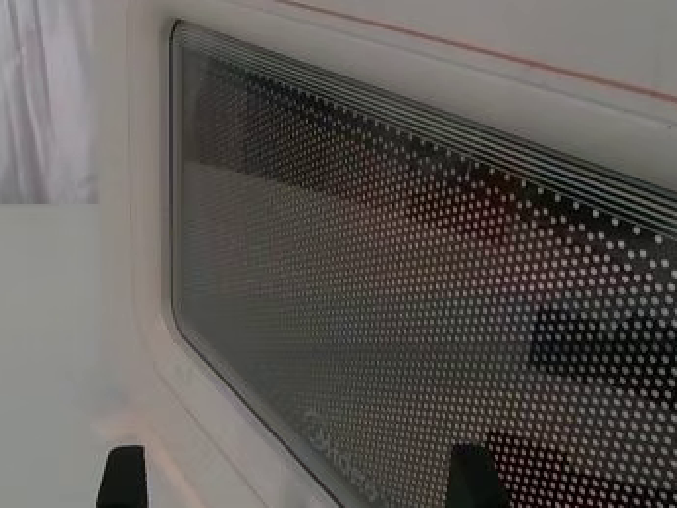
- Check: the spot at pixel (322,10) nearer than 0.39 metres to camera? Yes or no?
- Yes
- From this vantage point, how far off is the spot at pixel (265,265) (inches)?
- Roughly 9.9 inches
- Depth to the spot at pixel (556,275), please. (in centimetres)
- Roughly 17.3 centimetres
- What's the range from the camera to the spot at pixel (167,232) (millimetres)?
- Roughly 301 millimetres
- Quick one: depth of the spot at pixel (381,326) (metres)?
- Roughly 0.211 metres
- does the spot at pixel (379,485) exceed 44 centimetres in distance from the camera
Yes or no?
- No
